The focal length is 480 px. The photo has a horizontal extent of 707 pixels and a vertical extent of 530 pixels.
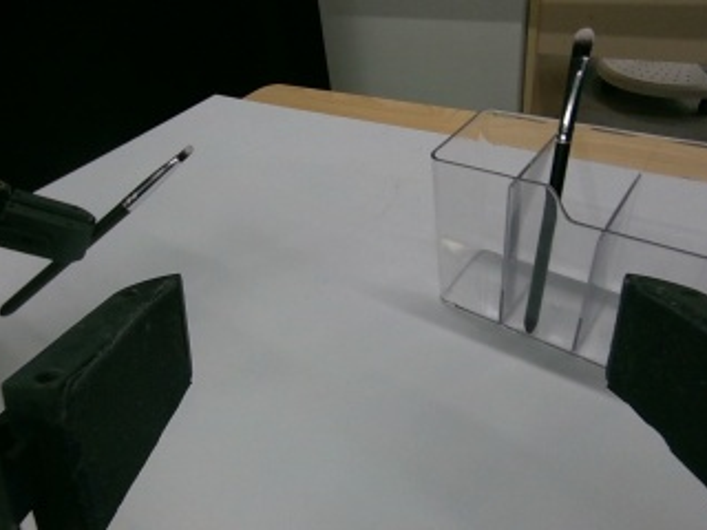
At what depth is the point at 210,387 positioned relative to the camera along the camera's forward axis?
0.275m

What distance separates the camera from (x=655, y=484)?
19.9 centimetres

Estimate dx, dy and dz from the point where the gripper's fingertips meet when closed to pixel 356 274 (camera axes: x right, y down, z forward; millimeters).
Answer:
(-7, 0, 216)

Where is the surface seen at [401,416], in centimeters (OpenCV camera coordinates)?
(2.4, 7.6, 24.2)

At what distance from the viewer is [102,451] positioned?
0.214ft

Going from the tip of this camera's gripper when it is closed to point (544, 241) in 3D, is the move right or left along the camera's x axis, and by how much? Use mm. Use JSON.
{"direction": "right", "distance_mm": 78}

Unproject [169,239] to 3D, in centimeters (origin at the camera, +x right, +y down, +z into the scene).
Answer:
(-15.3, -2.1, 39.9)

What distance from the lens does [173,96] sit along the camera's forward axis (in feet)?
4.520

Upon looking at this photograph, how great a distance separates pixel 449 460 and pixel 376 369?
0.064 meters

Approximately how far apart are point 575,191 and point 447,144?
0.077 metres

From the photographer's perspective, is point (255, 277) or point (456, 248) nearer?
point (456, 248)

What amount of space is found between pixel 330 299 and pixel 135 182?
0.948 feet

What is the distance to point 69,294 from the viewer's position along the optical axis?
1.189ft

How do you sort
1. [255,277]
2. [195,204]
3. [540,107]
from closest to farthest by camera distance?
[255,277] < [195,204] < [540,107]

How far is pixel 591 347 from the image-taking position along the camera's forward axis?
24.1 cm

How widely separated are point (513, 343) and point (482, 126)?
120mm

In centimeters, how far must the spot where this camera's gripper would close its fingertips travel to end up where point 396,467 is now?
14.2

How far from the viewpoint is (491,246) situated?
24.3 centimetres

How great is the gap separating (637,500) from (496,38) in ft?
4.719

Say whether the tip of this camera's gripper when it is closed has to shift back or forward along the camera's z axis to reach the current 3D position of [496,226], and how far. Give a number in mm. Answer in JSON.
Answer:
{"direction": "forward", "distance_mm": 121}

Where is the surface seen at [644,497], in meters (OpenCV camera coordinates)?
(0.120, 0.096, 0.196)

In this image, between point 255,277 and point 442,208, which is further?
point 255,277

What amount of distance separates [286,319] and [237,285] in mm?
54

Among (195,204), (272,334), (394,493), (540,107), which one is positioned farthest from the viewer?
(540,107)

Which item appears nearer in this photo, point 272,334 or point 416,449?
point 416,449

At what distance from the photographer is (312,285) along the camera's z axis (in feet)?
1.074

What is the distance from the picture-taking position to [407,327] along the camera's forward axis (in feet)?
0.938
